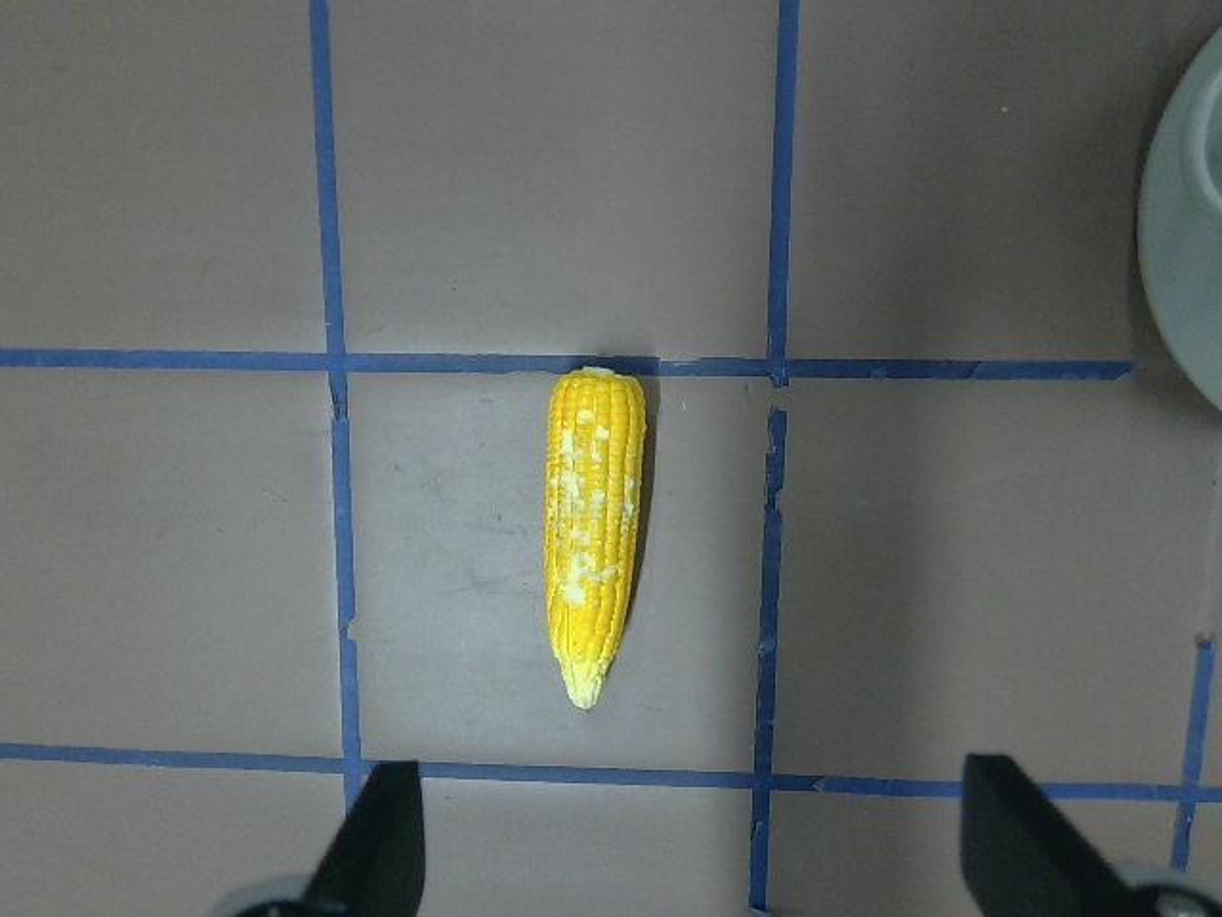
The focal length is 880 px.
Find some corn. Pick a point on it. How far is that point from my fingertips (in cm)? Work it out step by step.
Where the fingertips would meet: pixel (684, 778), depth ≈ 16.0 cm
Corn: pixel (596, 419), depth ≈ 43.4 cm
Ahead = object depth - fingertip depth = 43.4 - 16.0 = 27.4 cm
Right of the fingertips ≈ -2.3 cm
Down from the fingertips ≈ -7.7 cm
Distance = sqrt(ahead^2 + right^2 + down^2) = sqrt(27.4^2 + (-2.3)^2 + (-7.7)^2) = 28.6 cm
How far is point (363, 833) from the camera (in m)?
0.121
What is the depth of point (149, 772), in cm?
53.6
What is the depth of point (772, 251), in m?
0.462
